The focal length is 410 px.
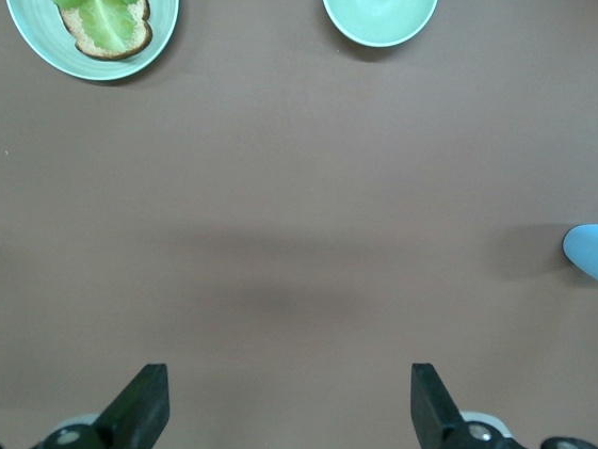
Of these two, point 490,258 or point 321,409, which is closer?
point 490,258

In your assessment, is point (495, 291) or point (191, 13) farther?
point (495, 291)

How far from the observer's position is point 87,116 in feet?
1.767

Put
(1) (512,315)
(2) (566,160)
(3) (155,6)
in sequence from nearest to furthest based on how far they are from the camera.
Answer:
(3) (155,6) → (2) (566,160) → (1) (512,315)

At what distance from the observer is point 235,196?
55.7 cm

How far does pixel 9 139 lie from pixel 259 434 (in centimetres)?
53.7

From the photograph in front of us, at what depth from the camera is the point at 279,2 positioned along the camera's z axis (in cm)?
50.9

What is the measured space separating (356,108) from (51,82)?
390 millimetres

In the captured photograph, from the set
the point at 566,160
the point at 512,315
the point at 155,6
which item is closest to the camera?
the point at 155,6

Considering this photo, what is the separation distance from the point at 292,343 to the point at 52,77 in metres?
0.474

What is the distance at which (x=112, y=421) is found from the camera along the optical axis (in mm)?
118

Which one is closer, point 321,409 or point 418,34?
point 418,34

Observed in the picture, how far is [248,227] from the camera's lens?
56.5 centimetres

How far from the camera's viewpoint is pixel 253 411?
619 mm

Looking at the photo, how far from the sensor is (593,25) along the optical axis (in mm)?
509

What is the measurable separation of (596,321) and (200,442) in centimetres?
61.5

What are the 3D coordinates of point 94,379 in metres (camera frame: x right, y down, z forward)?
(-0.296, 0.224, 0.611)

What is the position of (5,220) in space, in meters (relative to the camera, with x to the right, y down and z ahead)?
(-0.392, -0.006, 0.566)

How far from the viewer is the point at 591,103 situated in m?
0.528

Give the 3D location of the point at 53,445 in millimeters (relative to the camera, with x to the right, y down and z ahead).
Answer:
(-60, 54, 105)

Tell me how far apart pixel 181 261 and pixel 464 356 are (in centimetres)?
43.0

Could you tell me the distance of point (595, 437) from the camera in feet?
2.048

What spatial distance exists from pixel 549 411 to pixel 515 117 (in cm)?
44.6
